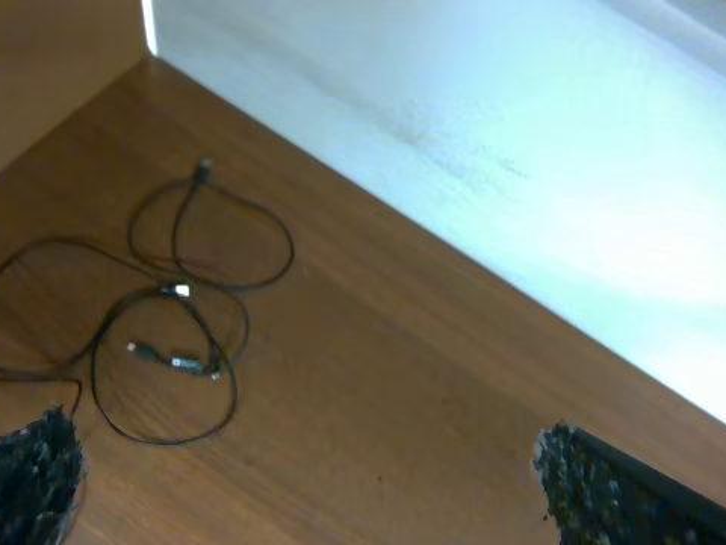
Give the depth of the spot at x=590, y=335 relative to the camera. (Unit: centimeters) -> 72.5
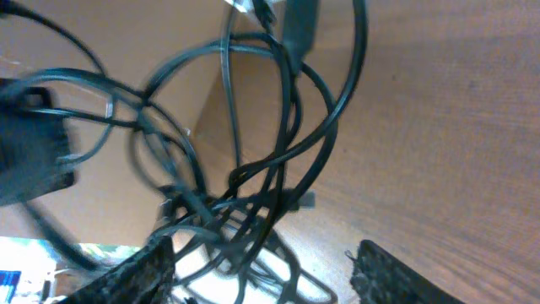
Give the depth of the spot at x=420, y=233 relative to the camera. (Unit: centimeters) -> 30.9
